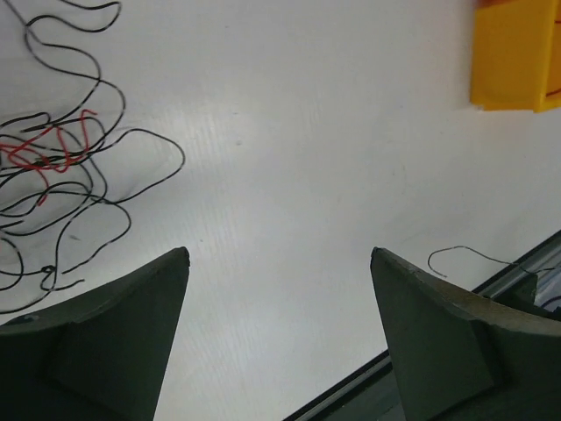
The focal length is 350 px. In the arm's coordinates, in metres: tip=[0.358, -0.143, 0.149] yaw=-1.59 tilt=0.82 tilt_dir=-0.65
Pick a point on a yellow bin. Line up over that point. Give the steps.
Yellow bin: at (517, 34)
Going straight down, the gripper lands at: (187, 200)
Offset right in the picture ≈ 0.333 m
Offset up in the picture ≈ 0.145 m
Picture right, in the arm's axes = (cos(yaw), sin(yaw)) = (cos(-1.59), sin(-1.59)) = (-0.019, -1.000)
Picture up, in the arm's axes = (-sin(yaw), cos(yaw)) = (1.000, -0.019)
Move = offset right · picture right + offset up · picture up = 0.333 · (-0.019, -1.000) + 0.145 · (1.000, -0.019) = (0.139, -0.336) m
New position = tip + move = (0.358, -0.143) + (0.139, -0.336) = (0.497, -0.479) m
Distance to move = √(0.139² + (-0.336)²) = 0.364 m
Lined up before moving (within 0.02 m)? 0.364 ≥ 0.02, so no
